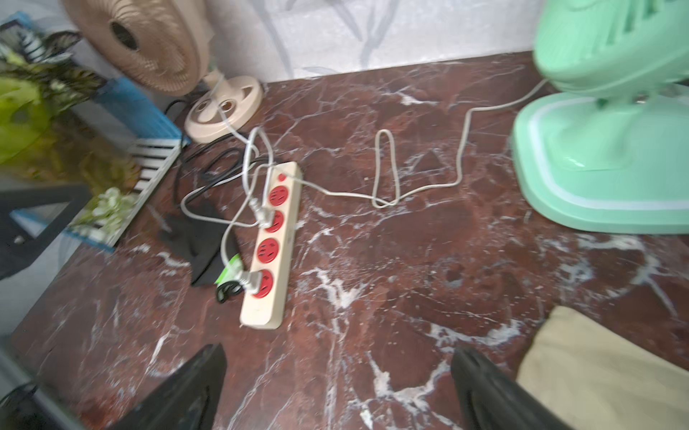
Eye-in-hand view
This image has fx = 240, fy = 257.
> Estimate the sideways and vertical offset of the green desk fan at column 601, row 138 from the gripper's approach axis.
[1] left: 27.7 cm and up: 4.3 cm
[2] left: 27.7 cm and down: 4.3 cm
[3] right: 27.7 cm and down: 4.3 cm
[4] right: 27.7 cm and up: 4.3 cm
[4] right: 27.7 cm and up: 4.3 cm
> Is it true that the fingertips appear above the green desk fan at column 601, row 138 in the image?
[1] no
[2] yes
[1] no
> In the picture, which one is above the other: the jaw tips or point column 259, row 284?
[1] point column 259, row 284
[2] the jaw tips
[1] point column 259, row 284
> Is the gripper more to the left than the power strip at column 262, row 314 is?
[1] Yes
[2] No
[2] No
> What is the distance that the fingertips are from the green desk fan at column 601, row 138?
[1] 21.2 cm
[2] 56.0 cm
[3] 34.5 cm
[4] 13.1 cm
[3] 34.5 cm
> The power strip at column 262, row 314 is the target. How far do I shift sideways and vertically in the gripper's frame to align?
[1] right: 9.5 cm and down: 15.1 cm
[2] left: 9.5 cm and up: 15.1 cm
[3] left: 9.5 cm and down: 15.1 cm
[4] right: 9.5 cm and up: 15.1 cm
[3] left: 9.5 cm and down: 15.1 cm
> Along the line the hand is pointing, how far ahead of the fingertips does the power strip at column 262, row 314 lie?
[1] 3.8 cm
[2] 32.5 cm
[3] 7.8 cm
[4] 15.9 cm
[4] 15.9 cm
